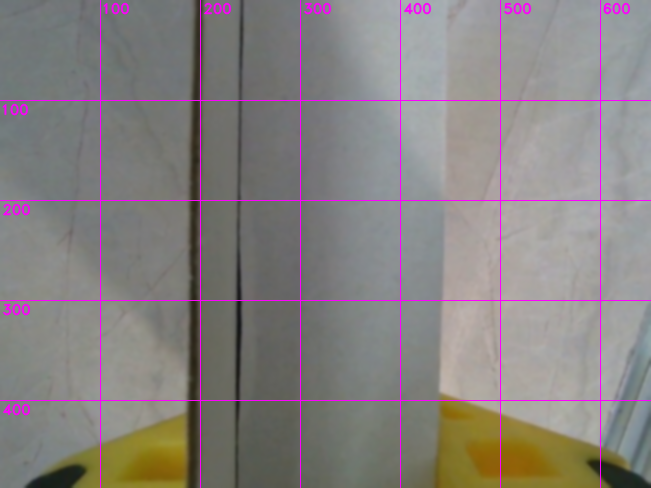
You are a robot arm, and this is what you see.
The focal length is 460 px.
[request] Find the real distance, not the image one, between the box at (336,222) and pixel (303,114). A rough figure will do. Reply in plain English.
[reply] ~16 mm
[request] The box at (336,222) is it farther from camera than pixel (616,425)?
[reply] No
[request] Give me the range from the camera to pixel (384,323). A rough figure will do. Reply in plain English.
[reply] Its depth is about 68 mm.
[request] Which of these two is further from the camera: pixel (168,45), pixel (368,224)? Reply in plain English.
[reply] Looks like pixel (168,45).
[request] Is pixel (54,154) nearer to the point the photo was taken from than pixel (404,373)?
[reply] No
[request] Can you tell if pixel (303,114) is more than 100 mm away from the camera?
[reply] No
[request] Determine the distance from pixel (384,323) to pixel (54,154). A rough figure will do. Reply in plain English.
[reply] About 174 mm.
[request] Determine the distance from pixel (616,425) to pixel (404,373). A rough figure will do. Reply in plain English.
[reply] Looks like 199 mm.
